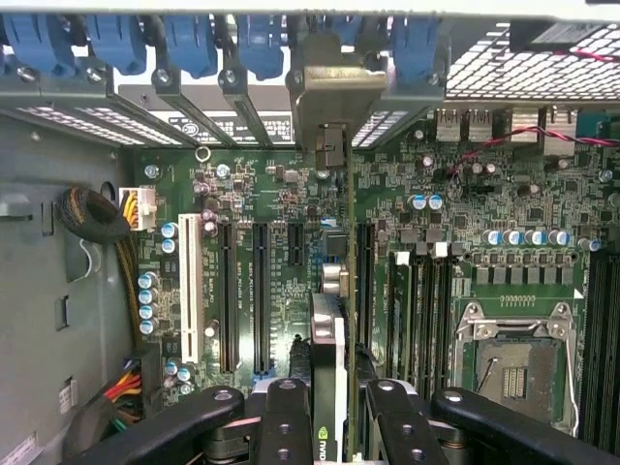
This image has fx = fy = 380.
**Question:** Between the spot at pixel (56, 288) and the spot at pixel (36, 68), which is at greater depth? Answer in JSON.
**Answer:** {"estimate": "spot at pixel (56, 288)"}

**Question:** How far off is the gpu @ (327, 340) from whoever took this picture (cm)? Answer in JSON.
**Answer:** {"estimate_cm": 13.1}

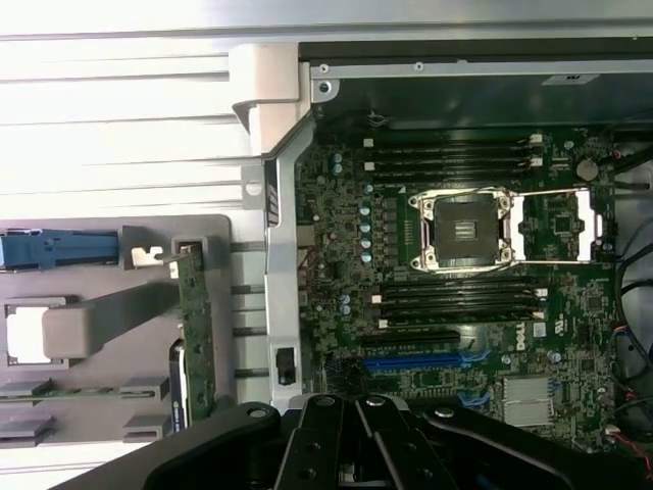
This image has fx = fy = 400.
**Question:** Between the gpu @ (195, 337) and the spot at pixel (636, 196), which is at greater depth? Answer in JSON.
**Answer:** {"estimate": "spot at pixel (636, 196)"}

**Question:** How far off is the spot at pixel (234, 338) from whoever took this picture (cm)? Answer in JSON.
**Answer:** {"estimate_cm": 38.0}

